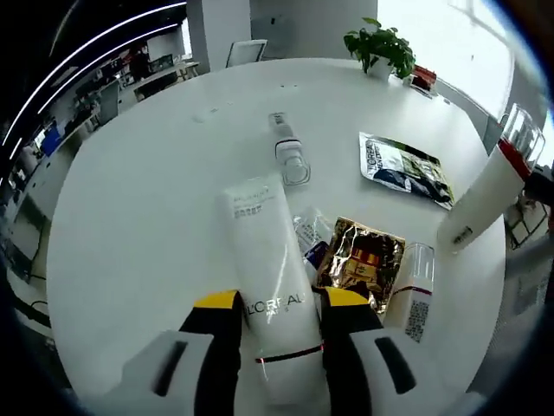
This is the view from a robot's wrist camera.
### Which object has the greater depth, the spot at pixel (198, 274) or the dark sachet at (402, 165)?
The dark sachet at (402, 165).

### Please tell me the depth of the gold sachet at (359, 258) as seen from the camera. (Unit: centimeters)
About 12.3 cm.

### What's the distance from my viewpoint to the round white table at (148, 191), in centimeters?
About 18.8 cm.

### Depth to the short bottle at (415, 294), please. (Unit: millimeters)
About 88 mm.

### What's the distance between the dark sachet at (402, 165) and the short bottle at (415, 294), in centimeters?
About 17.8 cm.

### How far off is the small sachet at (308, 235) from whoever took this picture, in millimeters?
About 150 mm.

